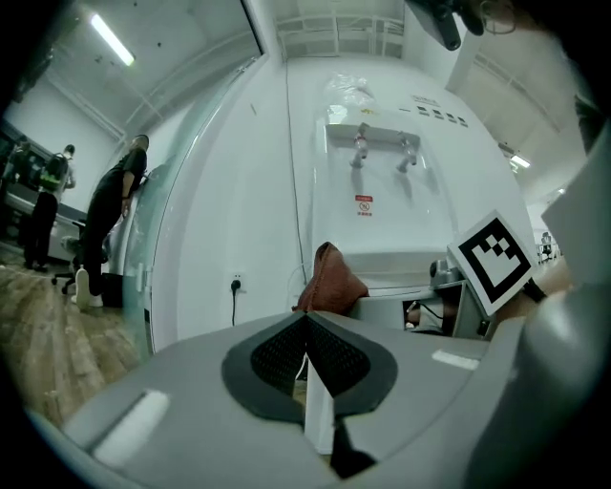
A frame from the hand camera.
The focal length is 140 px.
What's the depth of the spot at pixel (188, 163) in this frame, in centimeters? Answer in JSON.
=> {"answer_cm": 38.7}
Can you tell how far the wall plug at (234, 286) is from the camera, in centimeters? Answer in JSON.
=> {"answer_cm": 53.6}
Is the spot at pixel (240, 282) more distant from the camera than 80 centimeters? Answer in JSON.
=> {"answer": false}
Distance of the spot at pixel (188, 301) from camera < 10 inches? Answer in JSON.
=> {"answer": false}
